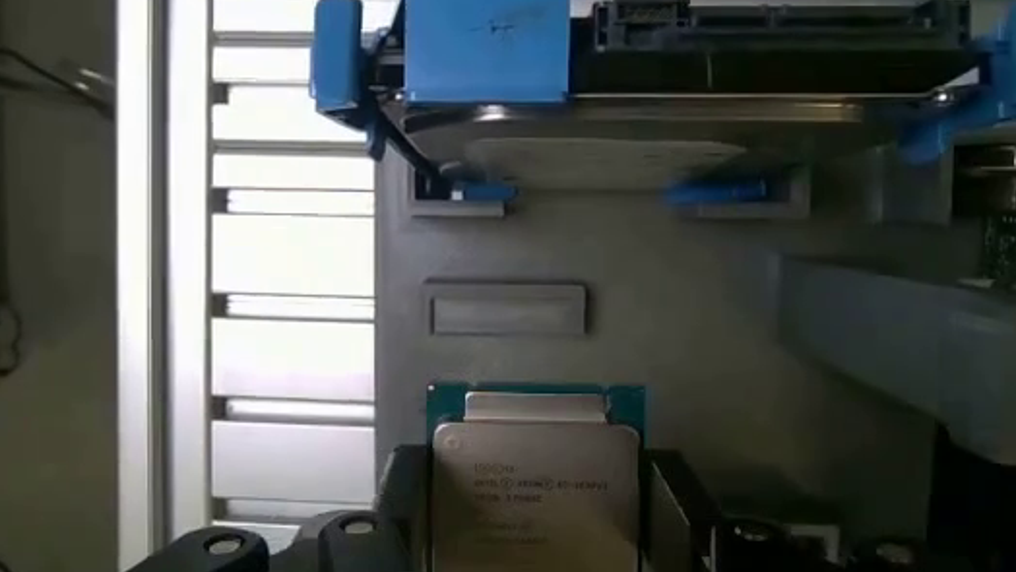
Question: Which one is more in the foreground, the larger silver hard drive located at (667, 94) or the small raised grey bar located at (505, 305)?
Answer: The larger silver hard drive.

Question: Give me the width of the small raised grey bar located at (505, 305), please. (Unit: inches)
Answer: 0.8 in.

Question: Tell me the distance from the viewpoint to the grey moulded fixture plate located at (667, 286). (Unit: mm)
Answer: 271 mm.

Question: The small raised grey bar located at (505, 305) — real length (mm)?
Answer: 55 mm.

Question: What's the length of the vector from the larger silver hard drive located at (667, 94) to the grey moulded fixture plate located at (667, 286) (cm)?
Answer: 15.6 cm.

